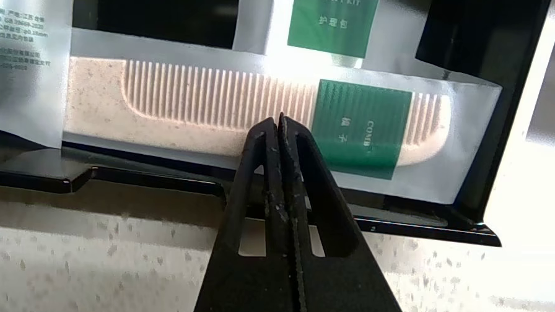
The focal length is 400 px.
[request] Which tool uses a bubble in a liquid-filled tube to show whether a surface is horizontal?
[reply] A spirit level
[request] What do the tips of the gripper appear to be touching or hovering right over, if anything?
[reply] The wrapped comb
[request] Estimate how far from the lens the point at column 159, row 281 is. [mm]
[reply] 178
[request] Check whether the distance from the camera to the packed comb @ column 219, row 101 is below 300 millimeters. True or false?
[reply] True.
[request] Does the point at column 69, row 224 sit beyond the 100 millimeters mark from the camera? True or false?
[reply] True.
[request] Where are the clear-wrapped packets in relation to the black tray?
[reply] The packets are in the black tray.
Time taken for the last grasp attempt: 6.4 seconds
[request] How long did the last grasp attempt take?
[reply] The last grasp attempt took 6.4 seconds.
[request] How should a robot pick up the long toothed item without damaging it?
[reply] Grip it gently by its packaging and avoid bending the thin teeth.
